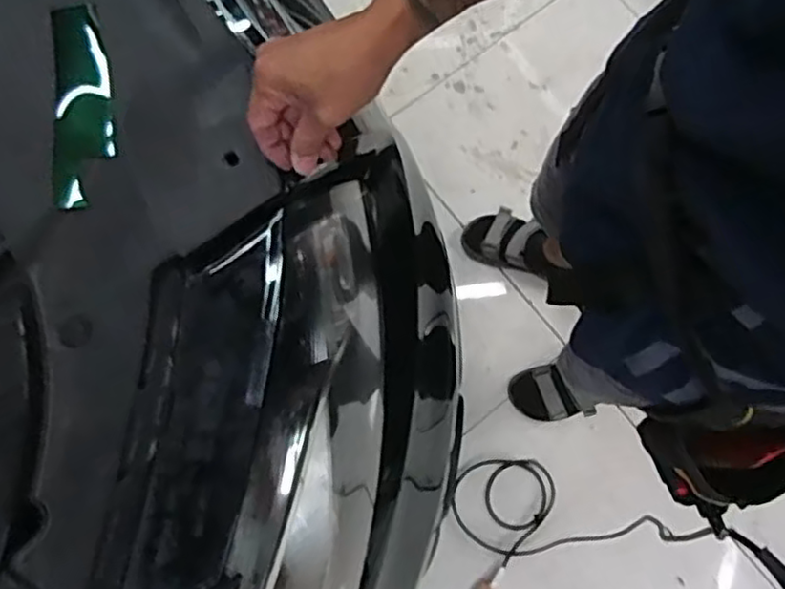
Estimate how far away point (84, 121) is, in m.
0.483
